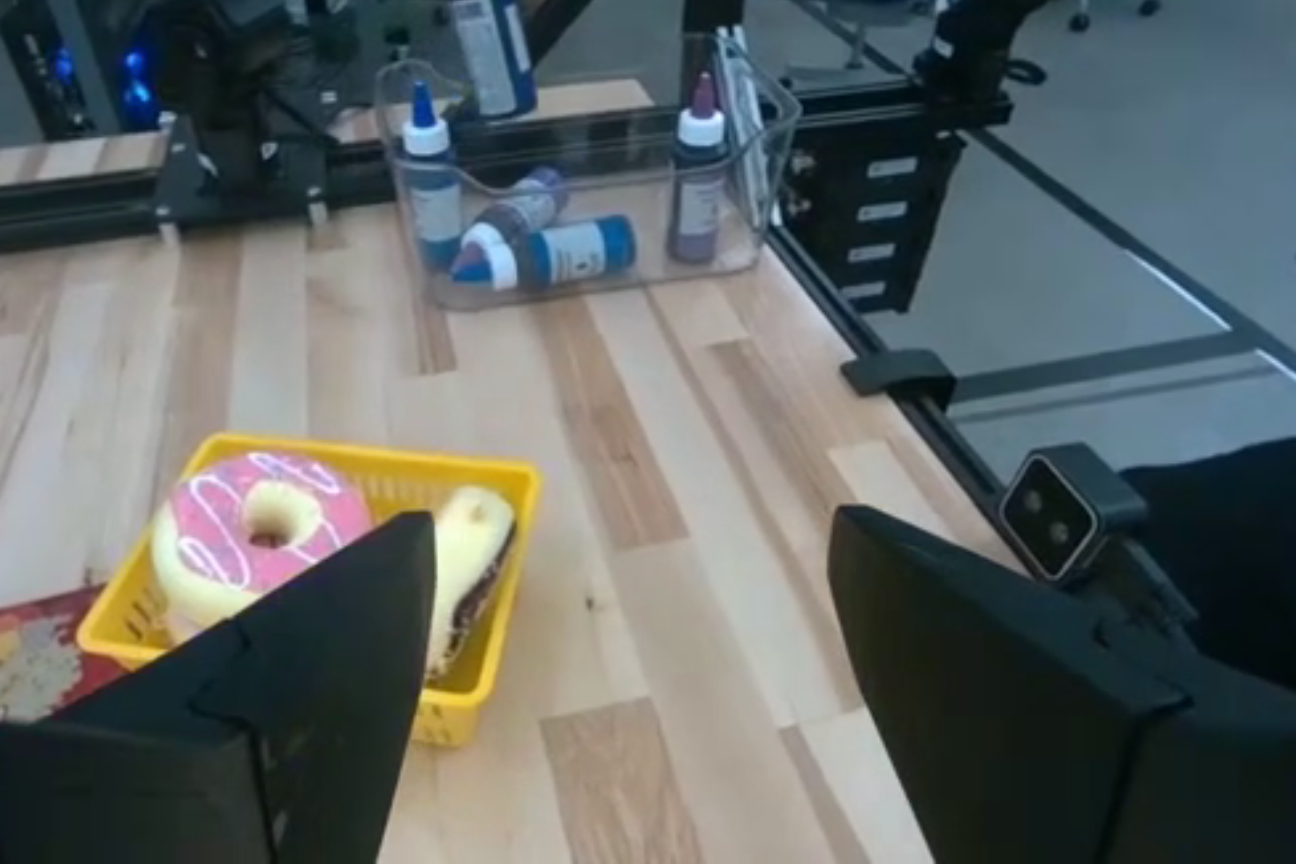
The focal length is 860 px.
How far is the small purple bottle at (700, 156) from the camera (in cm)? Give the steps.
True size ≈ 12.1 cm
Edge pixels: (693, 264), (706, 73)
Apparent size = √((706 - 693)² + (264 - 73)²) = 191 px
Depth = focal length × true size / apparent size = 860 × 12.1 / 191 = 54.5 cm
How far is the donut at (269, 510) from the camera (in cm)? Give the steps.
True size ≈ 7.7 cm
Edge pixels: (158, 573), (340, 477)
Apparent size = √((340 - 158)² + (573 - 477)²) = 206 px
Depth = focal length × true size / apparent size = 860 × 7.7 / 206 = 32.1 cm
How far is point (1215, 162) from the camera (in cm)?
256.5
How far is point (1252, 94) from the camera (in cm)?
296.3
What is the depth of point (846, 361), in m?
0.502
